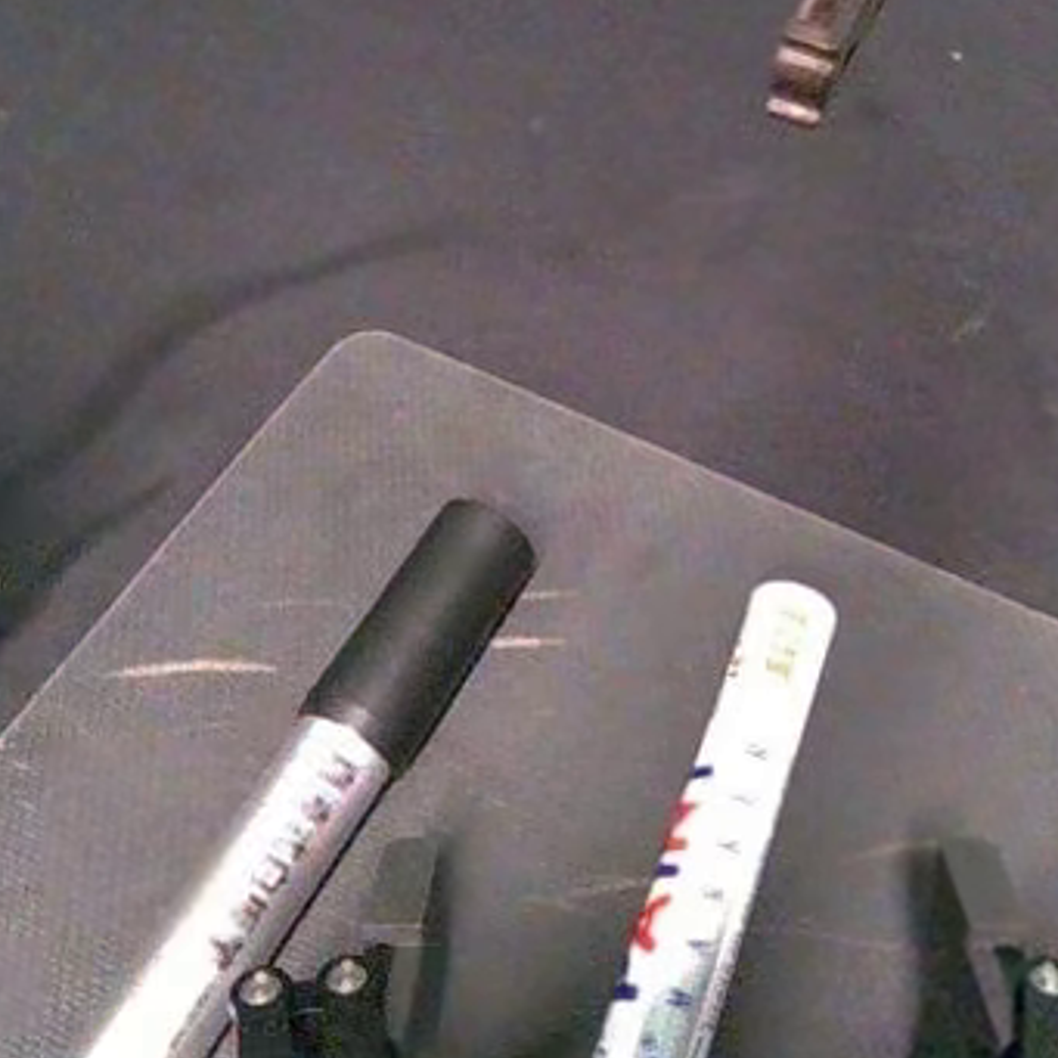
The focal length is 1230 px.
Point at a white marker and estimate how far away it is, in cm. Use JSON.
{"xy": [718, 786], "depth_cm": 18.9}
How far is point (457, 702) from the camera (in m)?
0.208
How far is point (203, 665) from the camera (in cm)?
20.9
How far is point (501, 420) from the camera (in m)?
0.242
